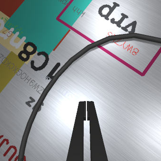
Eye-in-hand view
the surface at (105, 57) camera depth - 14.5 centimeters
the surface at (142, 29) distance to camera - 14.4 centimeters
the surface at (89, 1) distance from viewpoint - 15.8 centimeters
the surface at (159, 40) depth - 13.6 centimeters
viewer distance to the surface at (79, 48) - 15.1 centimeters
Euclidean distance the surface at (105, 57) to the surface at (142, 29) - 4.9 centimeters
